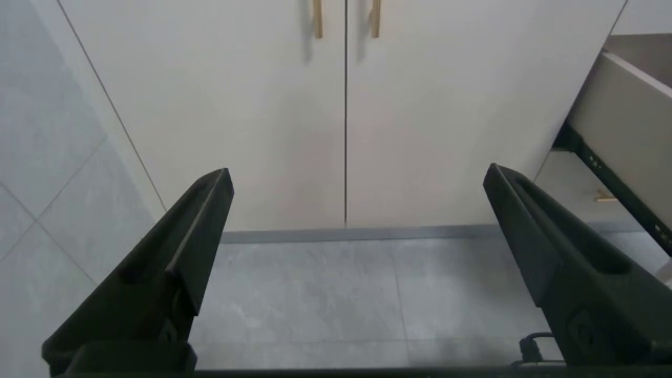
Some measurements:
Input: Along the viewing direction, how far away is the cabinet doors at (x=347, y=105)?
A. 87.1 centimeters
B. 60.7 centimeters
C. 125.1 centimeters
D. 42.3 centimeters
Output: B
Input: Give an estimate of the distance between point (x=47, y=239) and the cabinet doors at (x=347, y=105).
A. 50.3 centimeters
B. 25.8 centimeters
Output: A
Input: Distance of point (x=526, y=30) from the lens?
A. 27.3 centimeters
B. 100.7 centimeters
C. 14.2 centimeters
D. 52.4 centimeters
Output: D
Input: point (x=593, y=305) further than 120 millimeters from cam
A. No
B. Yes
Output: A
